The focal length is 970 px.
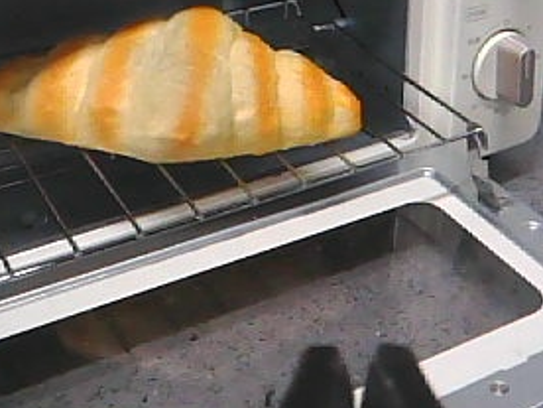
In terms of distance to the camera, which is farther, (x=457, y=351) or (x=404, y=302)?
(x=404, y=302)

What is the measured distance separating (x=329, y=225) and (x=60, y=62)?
0.13m

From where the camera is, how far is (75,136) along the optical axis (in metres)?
0.40

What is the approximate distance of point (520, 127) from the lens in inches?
19.21

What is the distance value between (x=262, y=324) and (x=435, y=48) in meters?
0.15

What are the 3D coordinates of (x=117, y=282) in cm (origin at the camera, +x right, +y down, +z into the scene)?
(-6.2, 3.1, 40.3)

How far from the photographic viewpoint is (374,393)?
0.10m

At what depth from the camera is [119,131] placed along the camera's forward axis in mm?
387

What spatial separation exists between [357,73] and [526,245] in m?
0.15

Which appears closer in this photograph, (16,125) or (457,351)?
(457,351)

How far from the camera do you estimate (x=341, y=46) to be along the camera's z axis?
52.6 cm

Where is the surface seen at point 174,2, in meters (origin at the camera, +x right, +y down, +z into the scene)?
(-0.059, -0.121, 0.586)

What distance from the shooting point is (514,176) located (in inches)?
20.72

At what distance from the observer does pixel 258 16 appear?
590mm

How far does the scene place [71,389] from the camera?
16.04 inches

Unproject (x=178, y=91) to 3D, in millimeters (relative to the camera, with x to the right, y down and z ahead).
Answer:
(-36, -44, 379)

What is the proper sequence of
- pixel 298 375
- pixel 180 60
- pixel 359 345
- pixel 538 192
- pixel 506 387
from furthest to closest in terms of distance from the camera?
pixel 538 192 > pixel 359 345 > pixel 180 60 > pixel 506 387 > pixel 298 375

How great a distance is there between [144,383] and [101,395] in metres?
0.02

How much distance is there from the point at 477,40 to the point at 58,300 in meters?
0.22

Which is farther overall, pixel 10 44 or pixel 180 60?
pixel 10 44

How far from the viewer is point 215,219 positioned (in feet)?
1.42

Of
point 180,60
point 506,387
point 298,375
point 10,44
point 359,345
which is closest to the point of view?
point 298,375

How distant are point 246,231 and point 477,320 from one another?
0.354 ft
